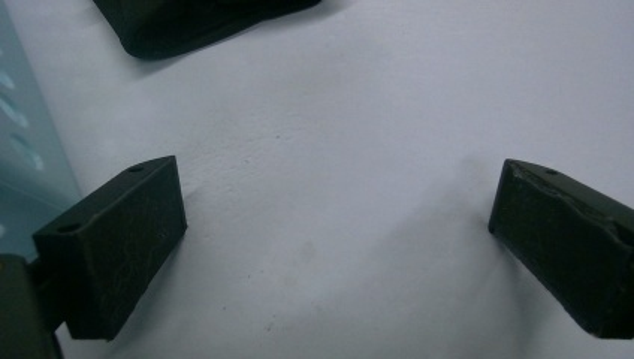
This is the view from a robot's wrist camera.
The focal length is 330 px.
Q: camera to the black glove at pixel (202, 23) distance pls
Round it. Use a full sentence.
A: From where the picture was taken, the black glove at pixel (202, 23) is about 0.12 meters away.
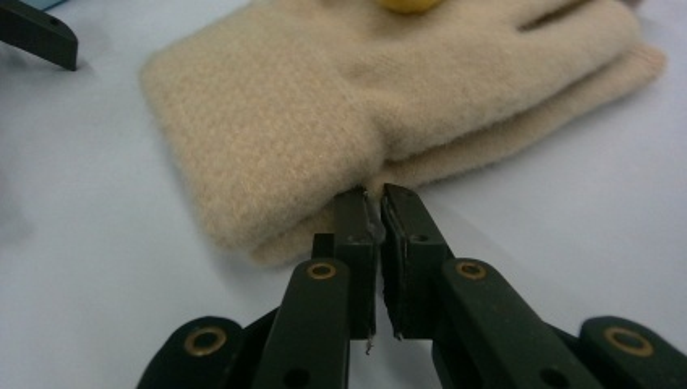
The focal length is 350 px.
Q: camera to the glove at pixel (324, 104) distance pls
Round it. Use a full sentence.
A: From where the picture was taken, the glove at pixel (324, 104) is about 0.10 meters away.
